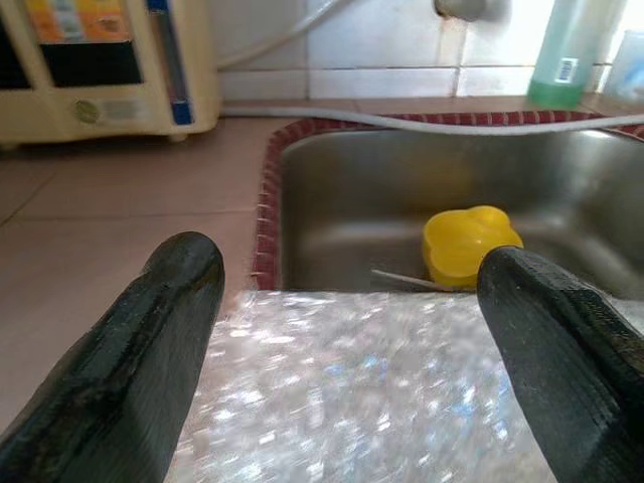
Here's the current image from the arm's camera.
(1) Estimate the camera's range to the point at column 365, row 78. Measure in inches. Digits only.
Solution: 19.7
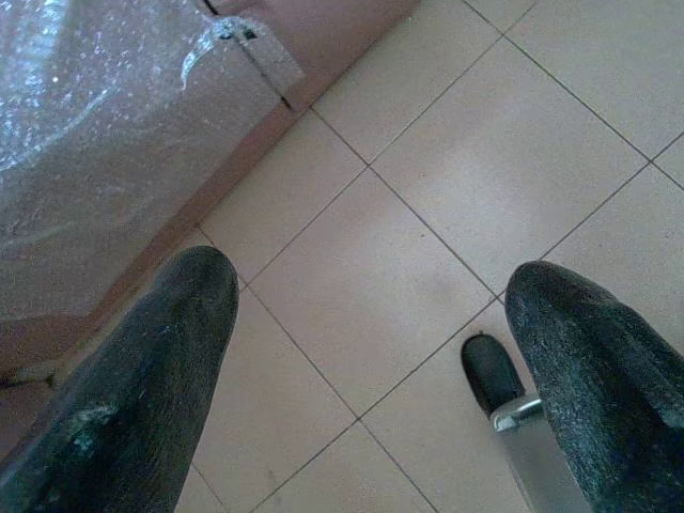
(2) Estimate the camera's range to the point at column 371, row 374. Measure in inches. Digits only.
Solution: 27.6
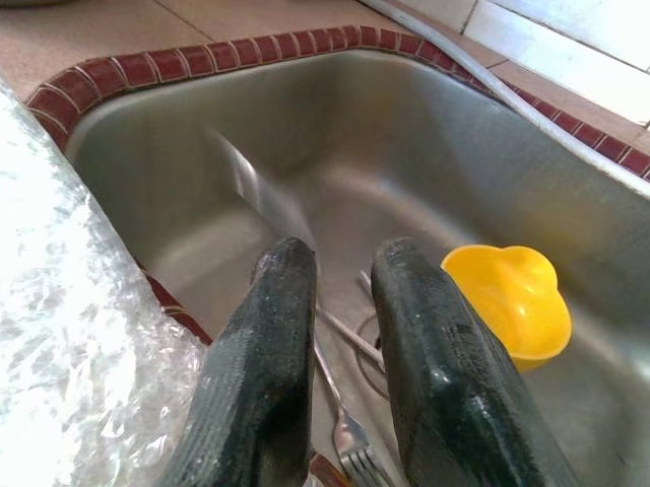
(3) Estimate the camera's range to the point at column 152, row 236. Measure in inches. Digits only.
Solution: 11.7
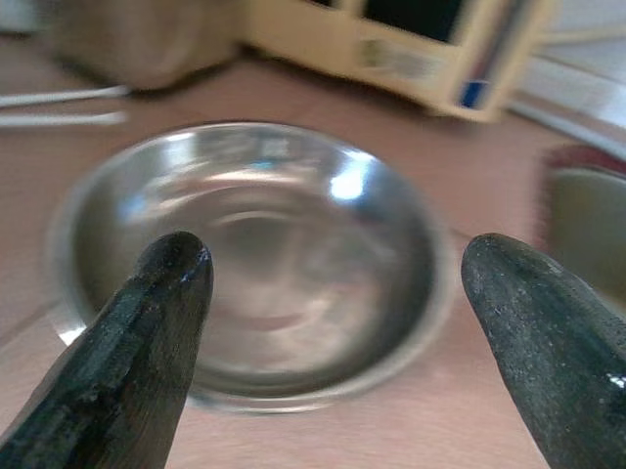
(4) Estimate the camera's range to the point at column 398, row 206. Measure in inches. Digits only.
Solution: 8.0
